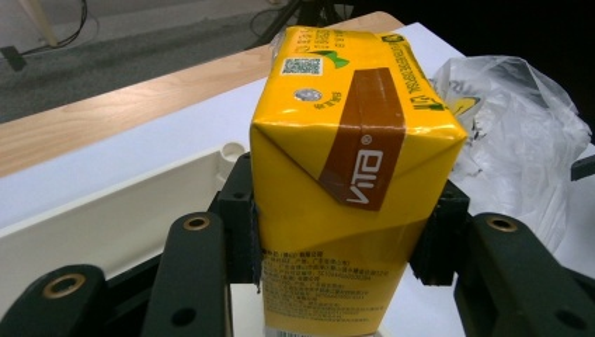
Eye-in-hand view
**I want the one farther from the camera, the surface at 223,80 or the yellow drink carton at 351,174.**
surface at 223,80

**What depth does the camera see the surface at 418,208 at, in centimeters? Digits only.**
7.1

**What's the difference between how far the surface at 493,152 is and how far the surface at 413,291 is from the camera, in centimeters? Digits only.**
12.6

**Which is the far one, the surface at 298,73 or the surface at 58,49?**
surface at 58,49

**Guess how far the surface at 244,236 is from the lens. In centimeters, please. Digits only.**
7.8

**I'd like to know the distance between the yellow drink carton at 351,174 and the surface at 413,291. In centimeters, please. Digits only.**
24.7

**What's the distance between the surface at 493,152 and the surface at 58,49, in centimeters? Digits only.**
155.0

